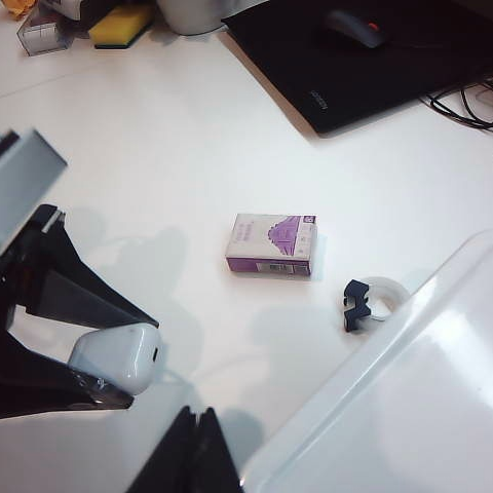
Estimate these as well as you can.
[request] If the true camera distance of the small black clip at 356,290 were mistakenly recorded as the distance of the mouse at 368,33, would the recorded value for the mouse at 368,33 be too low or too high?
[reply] Too low.
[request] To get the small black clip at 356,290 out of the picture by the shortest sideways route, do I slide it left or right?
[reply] Right.
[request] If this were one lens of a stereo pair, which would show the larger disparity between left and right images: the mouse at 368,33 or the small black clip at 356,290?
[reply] The small black clip.
